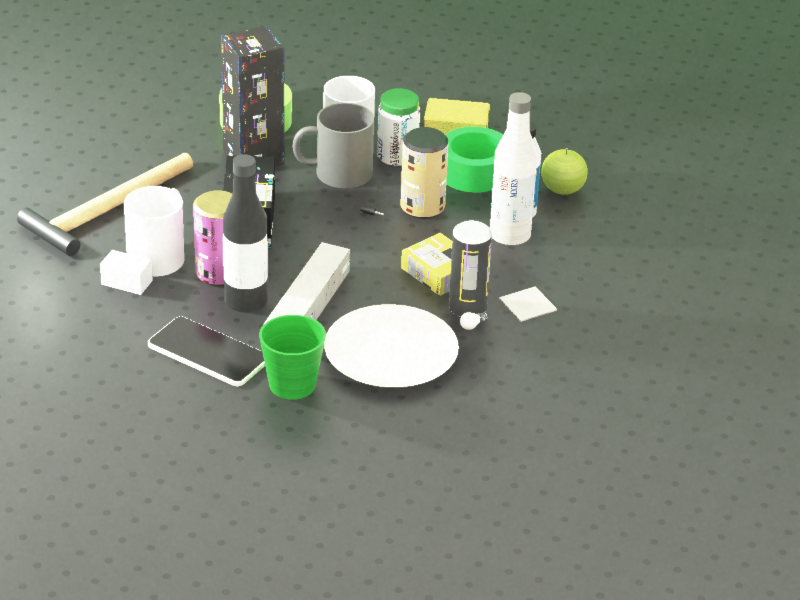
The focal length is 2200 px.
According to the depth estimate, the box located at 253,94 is 3.24 m from the camera.
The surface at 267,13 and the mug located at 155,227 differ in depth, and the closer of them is the mug located at 155,227.
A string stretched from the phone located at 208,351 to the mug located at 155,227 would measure 0.21 m.
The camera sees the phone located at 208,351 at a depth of 2.95 m.
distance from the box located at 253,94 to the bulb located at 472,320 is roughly 0.51 m
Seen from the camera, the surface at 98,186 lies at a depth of 3.28 m.
